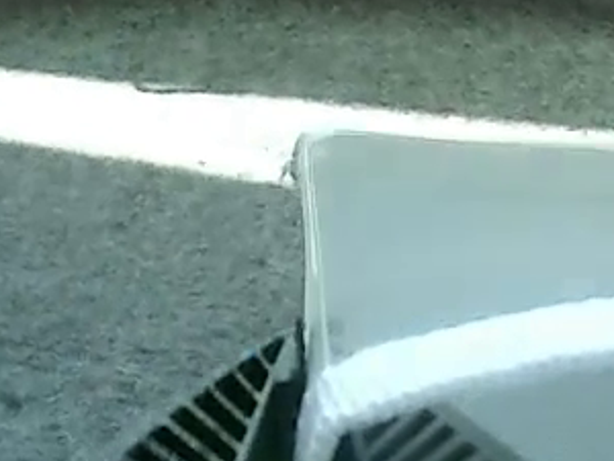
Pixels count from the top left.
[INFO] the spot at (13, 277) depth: 33.3 centimeters.
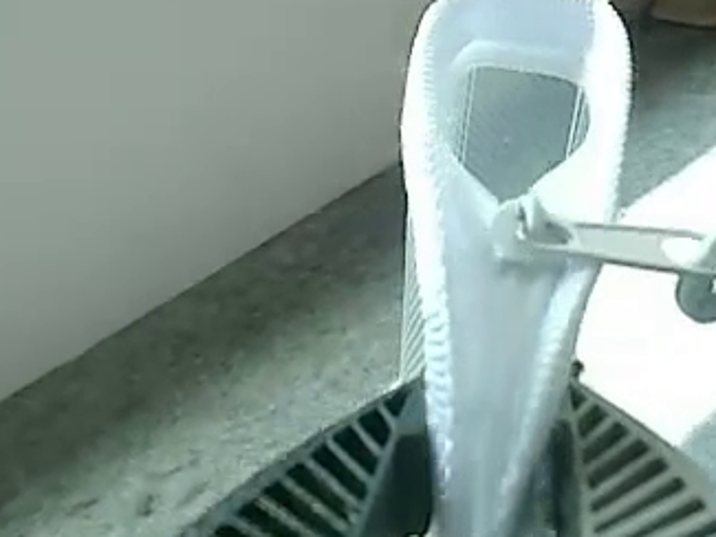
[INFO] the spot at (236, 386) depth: 48.7 centimeters.
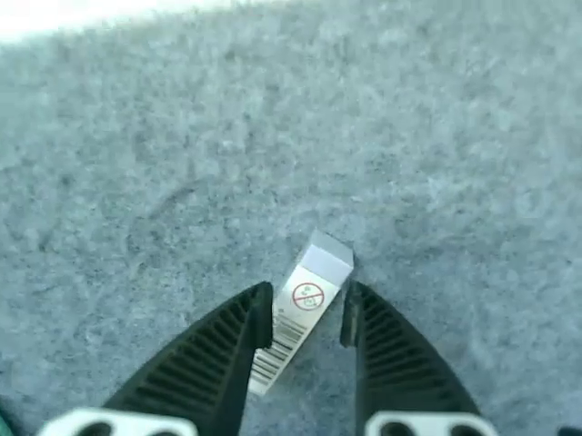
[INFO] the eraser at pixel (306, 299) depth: 12.7 centimeters.
